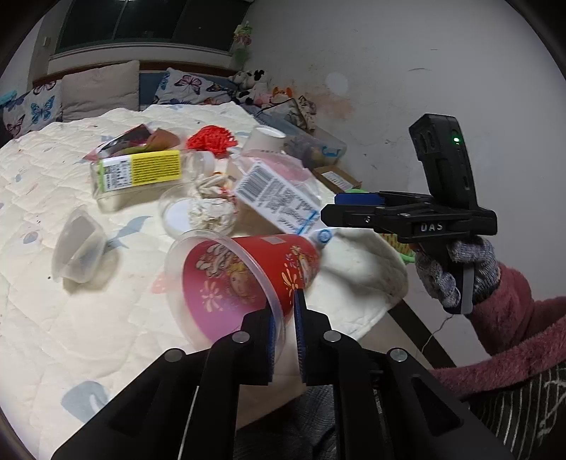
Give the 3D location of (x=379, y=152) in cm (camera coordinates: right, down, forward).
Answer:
(53.7, -48.9, 104.6)

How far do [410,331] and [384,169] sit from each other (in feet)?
3.225

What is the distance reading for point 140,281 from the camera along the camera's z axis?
0.521ft

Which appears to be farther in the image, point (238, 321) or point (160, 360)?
point (238, 321)

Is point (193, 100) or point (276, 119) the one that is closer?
point (276, 119)

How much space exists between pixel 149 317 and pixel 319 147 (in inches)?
43.36

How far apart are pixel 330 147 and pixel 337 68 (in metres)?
0.623

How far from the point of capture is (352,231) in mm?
347

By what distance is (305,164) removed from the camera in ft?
3.692

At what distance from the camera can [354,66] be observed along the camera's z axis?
0.961m

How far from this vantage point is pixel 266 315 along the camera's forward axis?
3.75 inches

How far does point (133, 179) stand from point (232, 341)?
0.210 m

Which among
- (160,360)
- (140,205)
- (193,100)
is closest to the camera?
(160,360)

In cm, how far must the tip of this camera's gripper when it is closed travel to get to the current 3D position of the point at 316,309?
9.3

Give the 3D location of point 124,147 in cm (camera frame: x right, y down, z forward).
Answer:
(-19.0, -11.3, 19.4)

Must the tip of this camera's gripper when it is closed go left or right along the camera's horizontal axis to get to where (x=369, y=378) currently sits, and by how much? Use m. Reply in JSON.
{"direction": "right", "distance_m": 0.028}

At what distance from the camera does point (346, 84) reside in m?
1.046

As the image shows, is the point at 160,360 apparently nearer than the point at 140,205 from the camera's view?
Yes

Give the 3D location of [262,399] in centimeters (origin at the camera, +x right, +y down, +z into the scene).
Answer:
(-1.5, 12.0, 13.3)

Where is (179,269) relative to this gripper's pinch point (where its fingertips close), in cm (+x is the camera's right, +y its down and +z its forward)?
(-7.0, -1.5, 0.8)

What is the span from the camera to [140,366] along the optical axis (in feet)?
0.370

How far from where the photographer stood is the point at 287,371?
15.7cm

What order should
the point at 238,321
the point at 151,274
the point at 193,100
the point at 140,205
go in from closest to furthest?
the point at 238,321, the point at 151,274, the point at 140,205, the point at 193,100

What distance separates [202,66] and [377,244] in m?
2.071

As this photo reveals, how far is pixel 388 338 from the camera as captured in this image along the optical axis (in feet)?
3.474

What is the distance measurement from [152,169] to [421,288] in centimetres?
128.2

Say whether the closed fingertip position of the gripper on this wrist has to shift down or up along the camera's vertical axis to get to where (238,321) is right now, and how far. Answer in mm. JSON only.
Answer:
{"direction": "down", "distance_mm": 21}
